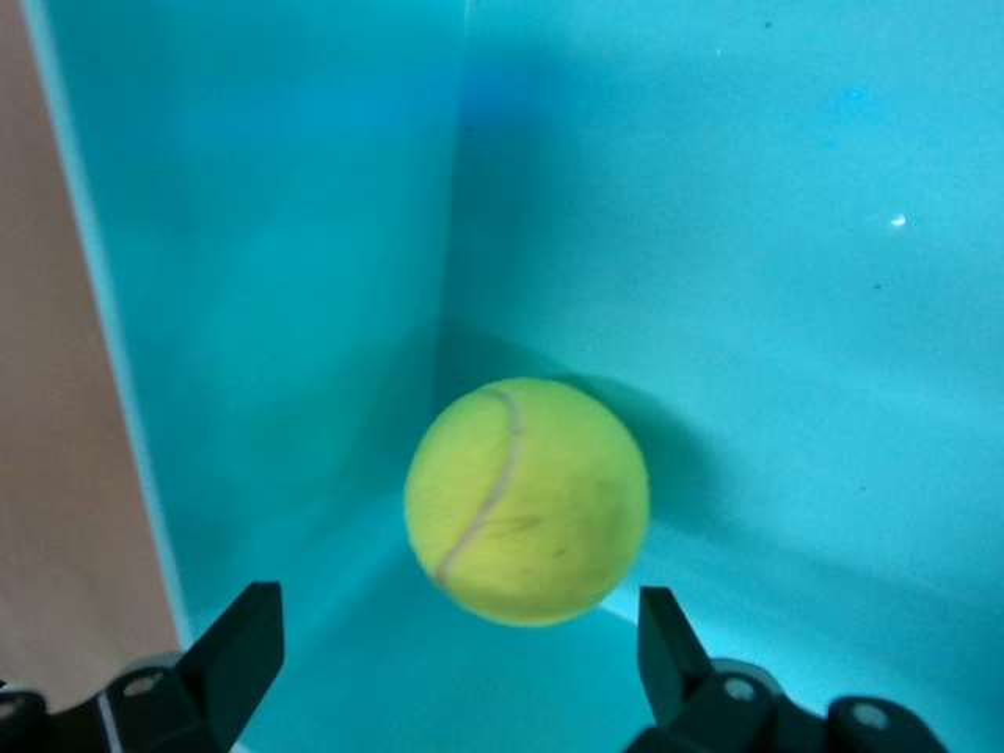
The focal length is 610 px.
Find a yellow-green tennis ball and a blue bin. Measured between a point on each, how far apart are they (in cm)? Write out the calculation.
Yellow-green tennis ball: at (527, 479), depth ≈ 14.5 cm
Blue bin: at (716, 212), depth ≈ 14.4 cm
Gap in the image plane ≈ 7.8 cm
Depth gap = 14.5 - 14.4 = 0.1 cm
Total distance = sqrt(gap in the image plane^2 + depth gap^2) = sqrt(7.8^2 + 0.1^2) = 7.8 cm
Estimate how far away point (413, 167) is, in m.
0.158
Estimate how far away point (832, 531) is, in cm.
16.6
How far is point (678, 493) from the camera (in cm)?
18.3
